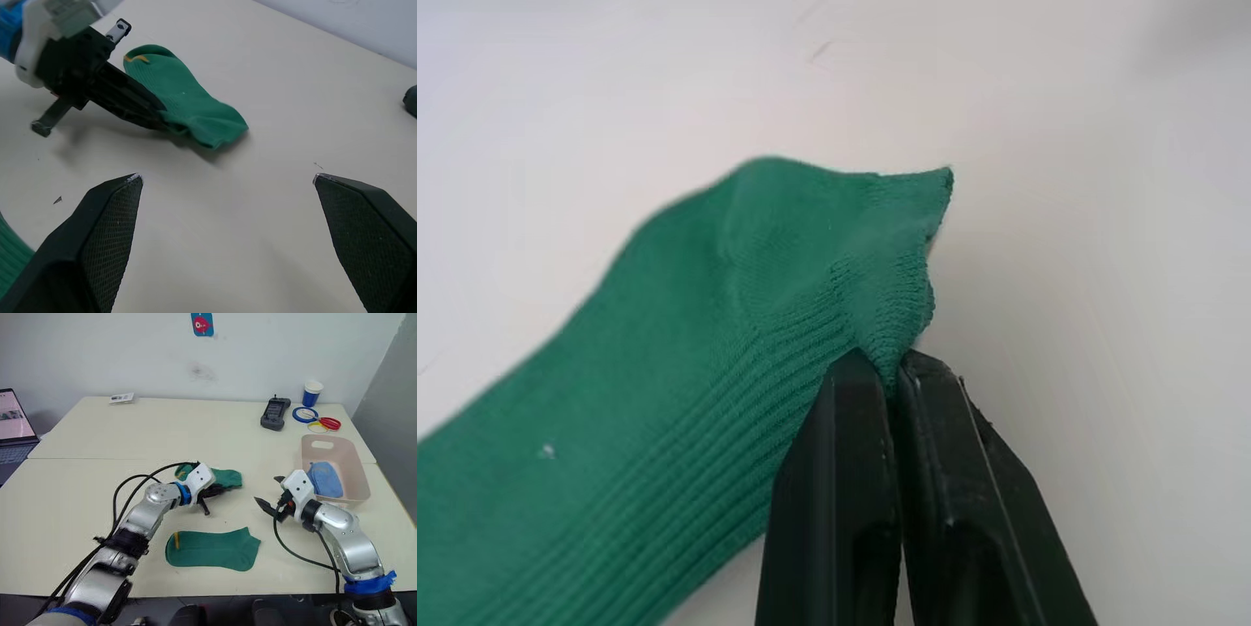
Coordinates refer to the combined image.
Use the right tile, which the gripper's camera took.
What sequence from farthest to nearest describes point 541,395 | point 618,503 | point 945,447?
point 541,395 > point 618,503 > point 945,447

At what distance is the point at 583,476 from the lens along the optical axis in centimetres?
10.2

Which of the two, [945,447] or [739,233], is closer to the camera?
[945,447]

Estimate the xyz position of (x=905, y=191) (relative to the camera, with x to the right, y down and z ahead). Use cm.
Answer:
(1.8, -3.1, 13.3)

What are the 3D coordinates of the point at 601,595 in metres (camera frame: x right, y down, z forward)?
(-0.039, 0.048, 0.086)

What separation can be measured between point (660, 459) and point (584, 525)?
18mm

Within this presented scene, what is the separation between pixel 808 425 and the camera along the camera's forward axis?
71 mm

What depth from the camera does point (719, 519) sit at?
0.293ft

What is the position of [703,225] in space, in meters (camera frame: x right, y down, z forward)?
(-0.037, -0.024, 0.146)

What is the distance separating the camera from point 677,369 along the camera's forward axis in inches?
4.47

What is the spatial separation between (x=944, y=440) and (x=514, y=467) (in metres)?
0.10

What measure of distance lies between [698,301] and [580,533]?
0.06 meters

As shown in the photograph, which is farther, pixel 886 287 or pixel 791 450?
pixel 886 287

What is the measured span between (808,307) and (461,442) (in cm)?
9.3

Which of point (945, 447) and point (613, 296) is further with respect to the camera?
point (613, 296)

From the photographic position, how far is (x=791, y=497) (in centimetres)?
6.2

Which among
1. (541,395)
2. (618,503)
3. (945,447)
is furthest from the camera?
(541,395)

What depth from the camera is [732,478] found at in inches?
3.62

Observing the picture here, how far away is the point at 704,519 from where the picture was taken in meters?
0.09

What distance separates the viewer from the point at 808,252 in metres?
0.13

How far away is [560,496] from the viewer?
3.97 inches

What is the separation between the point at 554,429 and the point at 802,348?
0.06 m
